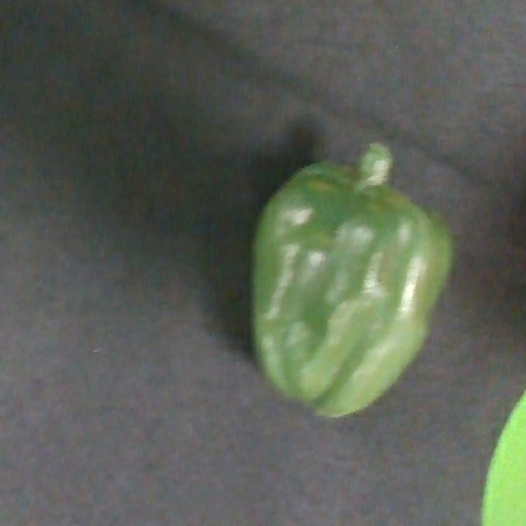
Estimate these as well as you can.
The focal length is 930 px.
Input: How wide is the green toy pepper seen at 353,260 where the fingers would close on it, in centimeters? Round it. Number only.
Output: 5
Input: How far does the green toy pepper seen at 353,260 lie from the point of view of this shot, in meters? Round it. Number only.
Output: 0.21
